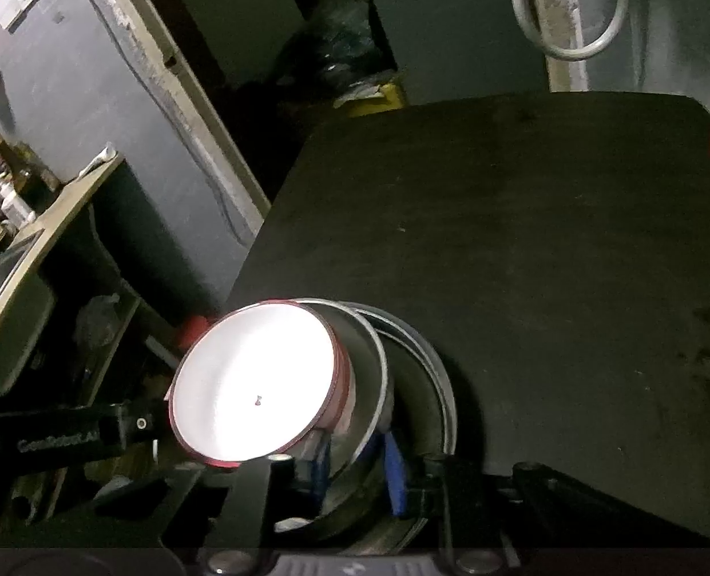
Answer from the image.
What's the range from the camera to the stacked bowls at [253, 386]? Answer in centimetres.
17.0cm, roughly.
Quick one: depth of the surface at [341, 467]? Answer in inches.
It's 5.7in away.
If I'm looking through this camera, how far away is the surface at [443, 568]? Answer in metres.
It's 0.049m away.
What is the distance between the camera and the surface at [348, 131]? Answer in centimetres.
I'd estimate 48.1cm.
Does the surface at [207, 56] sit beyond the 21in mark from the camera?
Yep.
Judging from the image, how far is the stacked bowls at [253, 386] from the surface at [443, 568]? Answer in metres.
That's roughly 0.133m.
